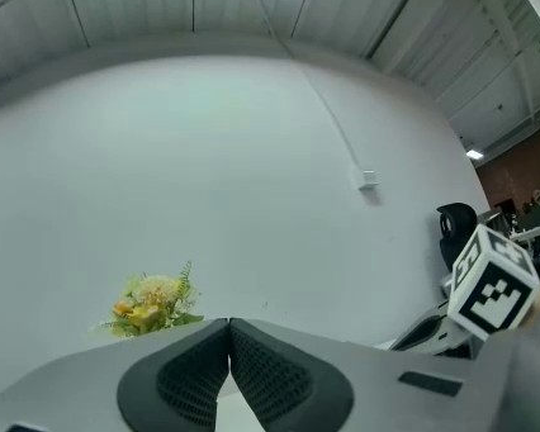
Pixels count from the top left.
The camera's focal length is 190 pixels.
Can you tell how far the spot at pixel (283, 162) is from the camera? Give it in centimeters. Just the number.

67.8

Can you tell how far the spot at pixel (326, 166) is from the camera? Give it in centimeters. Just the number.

73.4

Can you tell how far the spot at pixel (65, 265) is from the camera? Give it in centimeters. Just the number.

35.0

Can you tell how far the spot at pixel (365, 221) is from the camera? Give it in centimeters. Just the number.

70.5

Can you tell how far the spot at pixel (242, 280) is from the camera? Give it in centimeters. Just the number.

50.5

